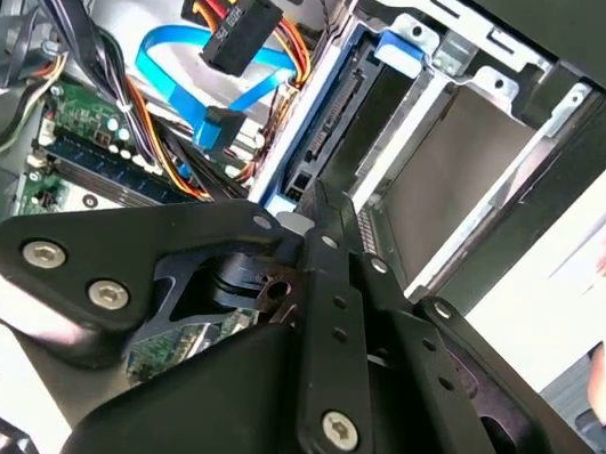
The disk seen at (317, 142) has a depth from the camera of 184mm.
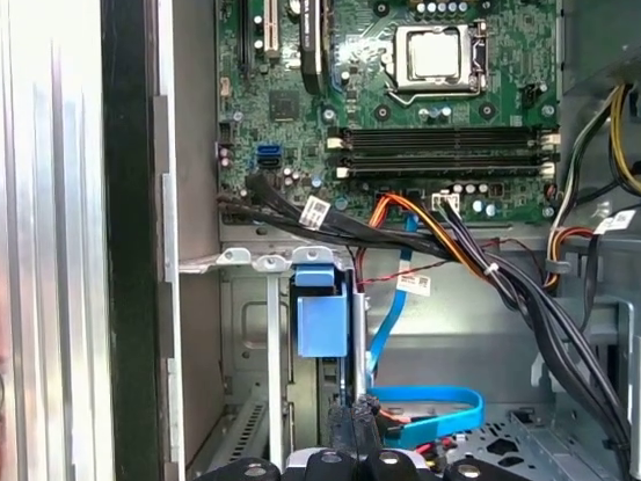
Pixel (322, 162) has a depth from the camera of 336mm.
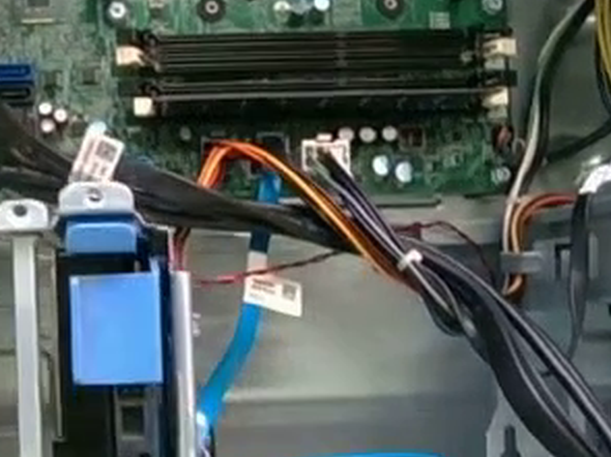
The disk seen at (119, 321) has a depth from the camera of 190mm.
